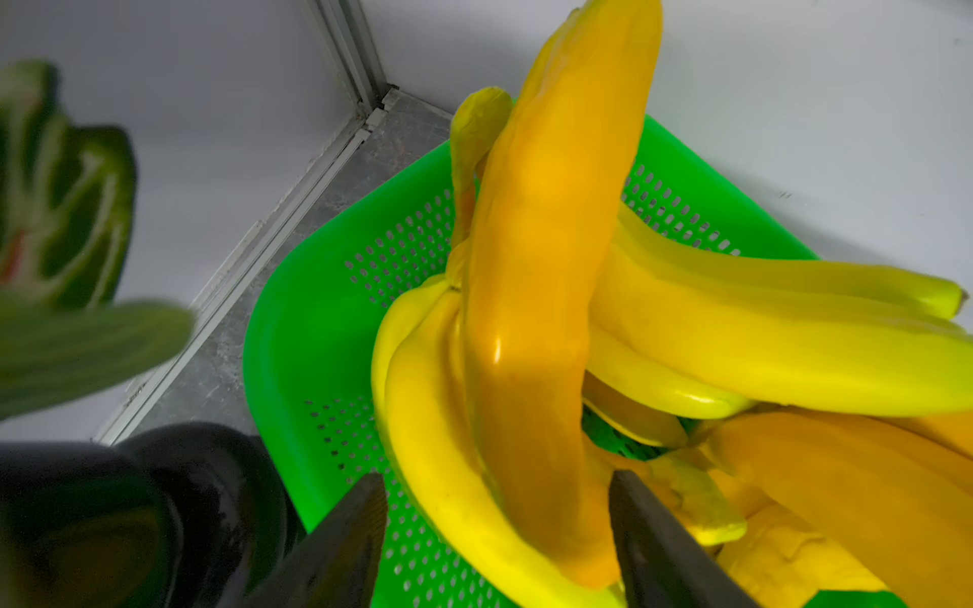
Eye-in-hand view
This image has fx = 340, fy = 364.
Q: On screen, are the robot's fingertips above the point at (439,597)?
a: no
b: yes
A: b
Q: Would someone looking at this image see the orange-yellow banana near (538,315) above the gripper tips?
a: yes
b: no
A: a
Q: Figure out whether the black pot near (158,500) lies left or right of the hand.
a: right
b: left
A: b
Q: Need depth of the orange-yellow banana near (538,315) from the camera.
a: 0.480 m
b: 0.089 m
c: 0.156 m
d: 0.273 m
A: b
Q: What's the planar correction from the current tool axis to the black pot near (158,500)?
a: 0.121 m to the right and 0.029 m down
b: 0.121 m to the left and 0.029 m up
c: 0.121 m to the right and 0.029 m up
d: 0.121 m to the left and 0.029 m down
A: d
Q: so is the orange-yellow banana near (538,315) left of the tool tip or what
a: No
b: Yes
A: a
